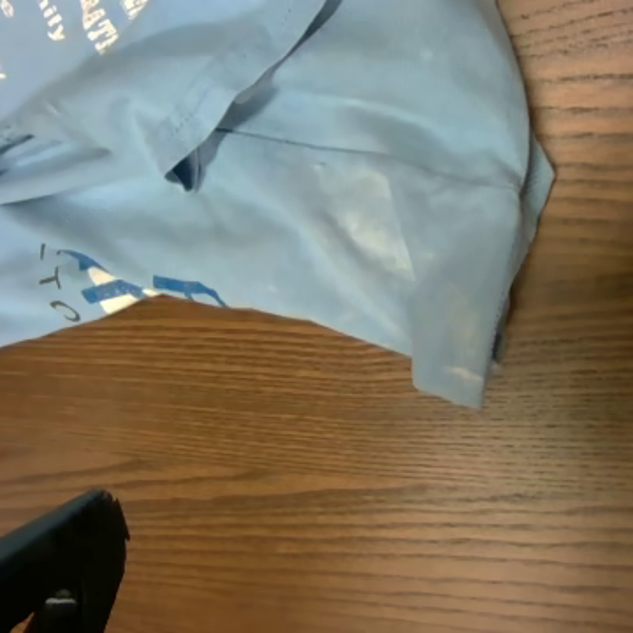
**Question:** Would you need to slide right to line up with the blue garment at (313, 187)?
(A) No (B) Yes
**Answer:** A

